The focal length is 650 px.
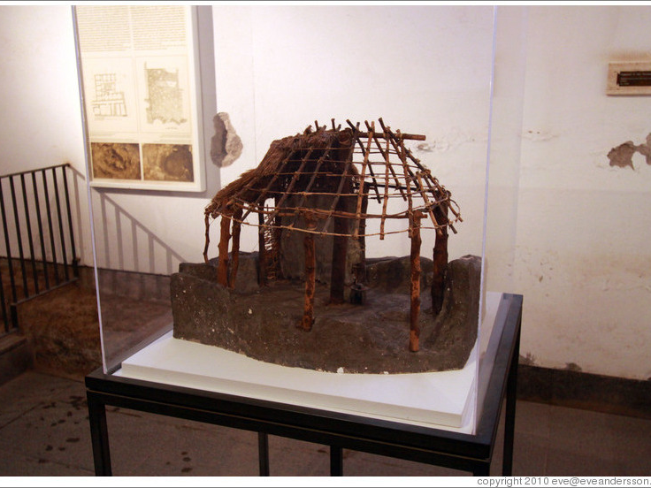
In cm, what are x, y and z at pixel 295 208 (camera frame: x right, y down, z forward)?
(-10, -12, 212)

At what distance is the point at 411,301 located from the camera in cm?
219

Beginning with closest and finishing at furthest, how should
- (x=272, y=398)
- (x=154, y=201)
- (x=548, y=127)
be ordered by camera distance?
(x=272, y=398)
(x=154, y=201)
(x=548, y=127)

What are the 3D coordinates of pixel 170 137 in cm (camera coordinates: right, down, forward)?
(-62, -42, 259)

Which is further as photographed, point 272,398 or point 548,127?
point 548,127

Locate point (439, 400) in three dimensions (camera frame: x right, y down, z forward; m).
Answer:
(0.36, 0.49, 2.05)

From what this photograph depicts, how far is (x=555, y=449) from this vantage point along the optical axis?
3.88 m

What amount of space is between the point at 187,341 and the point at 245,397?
17.4 inches

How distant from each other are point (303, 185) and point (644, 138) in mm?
2239

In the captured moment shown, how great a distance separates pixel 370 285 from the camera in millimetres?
2672

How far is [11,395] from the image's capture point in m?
4.60

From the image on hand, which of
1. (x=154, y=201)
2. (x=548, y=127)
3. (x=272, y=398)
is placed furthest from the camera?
(x=548, y=127)

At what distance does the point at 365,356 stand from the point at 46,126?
360cm

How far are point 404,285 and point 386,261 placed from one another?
0.13m

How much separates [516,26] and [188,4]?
136 cm

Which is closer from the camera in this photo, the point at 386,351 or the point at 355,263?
the point at 386,351

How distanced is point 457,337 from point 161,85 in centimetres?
146

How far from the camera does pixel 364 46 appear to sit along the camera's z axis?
2.41 m

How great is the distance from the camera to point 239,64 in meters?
2.67

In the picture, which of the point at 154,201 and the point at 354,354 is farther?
the point at 154,201

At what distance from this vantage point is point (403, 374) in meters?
2.21

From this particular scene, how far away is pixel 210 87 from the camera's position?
2634 mm

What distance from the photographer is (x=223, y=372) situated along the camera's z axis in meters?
2.28
